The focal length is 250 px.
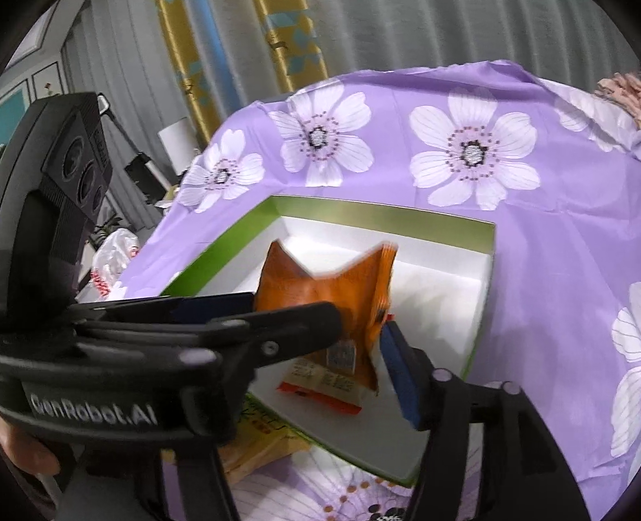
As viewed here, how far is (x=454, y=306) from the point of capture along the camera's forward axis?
20.1cm

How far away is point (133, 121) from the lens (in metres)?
1.068

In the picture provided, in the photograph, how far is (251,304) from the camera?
0.481ft

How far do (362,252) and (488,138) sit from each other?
0.294 m

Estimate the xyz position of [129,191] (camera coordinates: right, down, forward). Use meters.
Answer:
(-1.566, -0.566, 1.550)

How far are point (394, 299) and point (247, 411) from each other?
16.2 centimetres

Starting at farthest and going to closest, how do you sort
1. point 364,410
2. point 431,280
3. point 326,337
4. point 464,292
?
1. point 431,280
2. point 464,292
3. point 364,410
4. point 326,337

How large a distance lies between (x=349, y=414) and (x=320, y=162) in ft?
1.458

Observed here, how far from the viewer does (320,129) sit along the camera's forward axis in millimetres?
444

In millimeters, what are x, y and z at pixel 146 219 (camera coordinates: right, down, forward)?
(-1464, -349, 1722)

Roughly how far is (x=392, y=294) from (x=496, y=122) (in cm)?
33.8

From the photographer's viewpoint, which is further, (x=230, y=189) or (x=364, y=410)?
(x=230, y=189)

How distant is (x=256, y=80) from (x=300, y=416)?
1.088 m

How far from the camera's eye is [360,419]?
15.2 centimetres

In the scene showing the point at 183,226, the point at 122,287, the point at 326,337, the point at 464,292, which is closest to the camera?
the point at 326,337

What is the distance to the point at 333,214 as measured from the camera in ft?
0.894

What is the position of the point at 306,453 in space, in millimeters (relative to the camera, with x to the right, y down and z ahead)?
(-11, 139, 142)

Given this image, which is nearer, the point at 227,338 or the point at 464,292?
the point at 227,338

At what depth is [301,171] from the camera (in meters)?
0.512

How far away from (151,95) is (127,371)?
61.65 inches

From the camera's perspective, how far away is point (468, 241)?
194 mm

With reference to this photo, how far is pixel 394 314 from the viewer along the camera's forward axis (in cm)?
21.6
